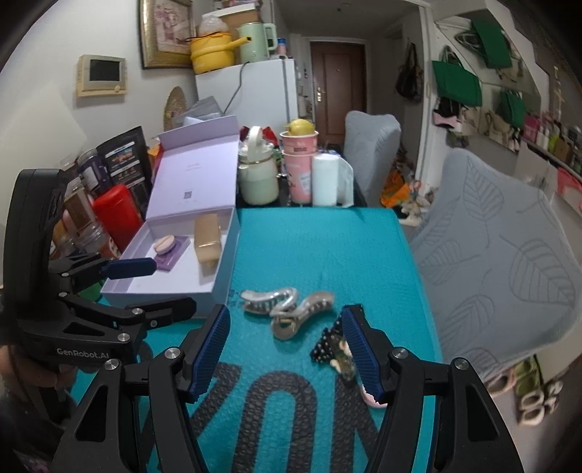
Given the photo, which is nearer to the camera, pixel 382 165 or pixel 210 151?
pixel 210 151

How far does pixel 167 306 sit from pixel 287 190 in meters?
0.539

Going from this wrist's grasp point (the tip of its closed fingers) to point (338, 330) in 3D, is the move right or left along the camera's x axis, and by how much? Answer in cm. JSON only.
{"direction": "right", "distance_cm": 6.3}

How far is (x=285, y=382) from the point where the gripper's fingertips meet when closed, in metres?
0.158

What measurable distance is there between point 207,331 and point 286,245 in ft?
1.097

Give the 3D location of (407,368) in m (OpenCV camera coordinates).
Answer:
(0.045, 0.044, 0.066)

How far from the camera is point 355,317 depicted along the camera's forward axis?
103mm

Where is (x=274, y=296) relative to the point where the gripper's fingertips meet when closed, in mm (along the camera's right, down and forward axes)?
(-17, 27, 162)

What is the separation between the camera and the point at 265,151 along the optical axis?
0.481m

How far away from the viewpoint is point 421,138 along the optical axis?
1509mm

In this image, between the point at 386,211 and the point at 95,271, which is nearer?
the point at 95,271

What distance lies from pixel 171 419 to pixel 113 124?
0.858 m

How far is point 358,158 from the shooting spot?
755mm

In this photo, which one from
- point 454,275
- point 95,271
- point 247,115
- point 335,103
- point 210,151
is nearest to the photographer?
point 95,271

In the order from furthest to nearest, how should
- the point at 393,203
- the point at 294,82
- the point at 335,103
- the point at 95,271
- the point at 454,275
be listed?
1. the point at 335,103
2. the point at 393,203
3. the point at 294,82
4. the point at 454,275
5. the point at 95,271

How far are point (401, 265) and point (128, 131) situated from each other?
0.686 m

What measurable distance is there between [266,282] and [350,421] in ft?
0.788

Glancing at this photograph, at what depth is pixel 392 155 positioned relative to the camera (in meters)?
0.554

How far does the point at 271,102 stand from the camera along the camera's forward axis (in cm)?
93.4

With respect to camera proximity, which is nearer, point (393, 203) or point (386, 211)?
point (386, 211)

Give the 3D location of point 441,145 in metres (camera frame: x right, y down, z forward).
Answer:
(1.360, -0.899, 1.462)

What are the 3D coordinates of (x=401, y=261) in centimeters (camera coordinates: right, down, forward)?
(20.2, 2.2, 35.8)

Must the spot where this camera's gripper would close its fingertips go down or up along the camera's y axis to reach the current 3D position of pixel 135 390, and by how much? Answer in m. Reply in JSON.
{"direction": "down", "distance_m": 0.018}

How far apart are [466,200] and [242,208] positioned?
50.1cm

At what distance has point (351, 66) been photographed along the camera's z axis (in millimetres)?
2680

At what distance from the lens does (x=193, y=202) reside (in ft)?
1.468

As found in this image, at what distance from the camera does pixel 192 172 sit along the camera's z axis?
1.562 feet
